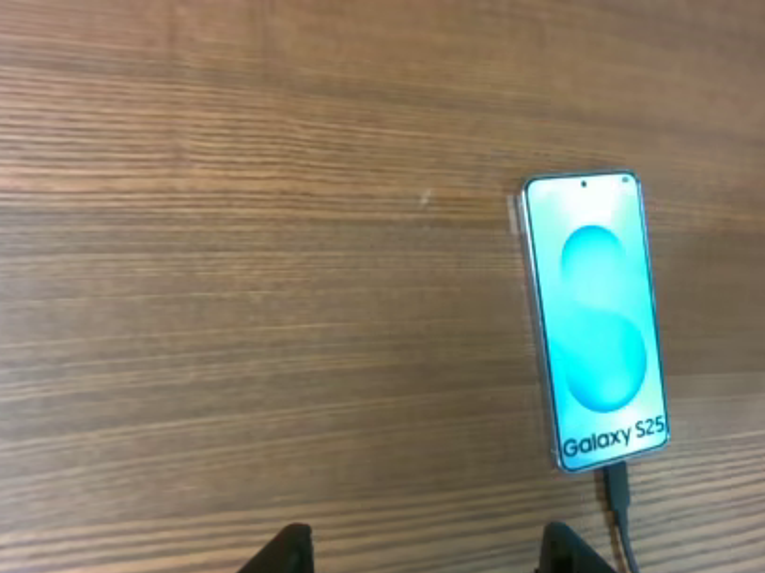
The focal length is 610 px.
Physically, the phone @ (583, 207) is about 145 millimeters in length.
